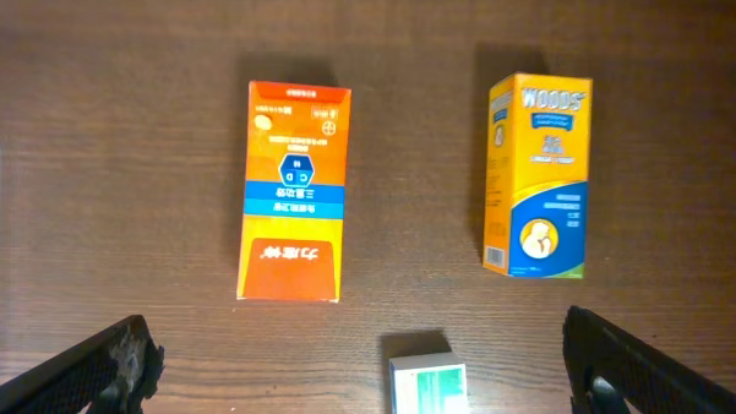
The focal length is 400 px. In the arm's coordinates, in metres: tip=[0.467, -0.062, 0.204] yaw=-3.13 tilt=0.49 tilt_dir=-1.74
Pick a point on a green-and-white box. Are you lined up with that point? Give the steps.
Green-and-white box: at (426, 376)
Going straight down, the gripper lands at: (316, 257)
Error right in the picture: about 0.082 m
Error up in the picture: about -0.088 m
Picture right, in the arm's axes = (cos(yaw), sin(yaw)) = (cos(-3.13), sin(-3.13)) = (-1.000, -0.012)
Picture up, in the arm's axes = (-sin(yaw), cos(yaw)) = (0.012, -1.000)
Move = error right * picture right + error up * picture up = 0.082 * (-1.000, -0.012) + (-0.088) * (0.012, -1.000) = (-0.083, 0.087) m
New position = tip + move = (0.467, -0.062) + (-0.083, 0.087) = (0.384, 0.025) m
Distance to move = sqrt((-0.083)^2 + 0.087^2) = 0.120 m
Lined up (within 0.02 m)? 0.120 >= 0.02, so no
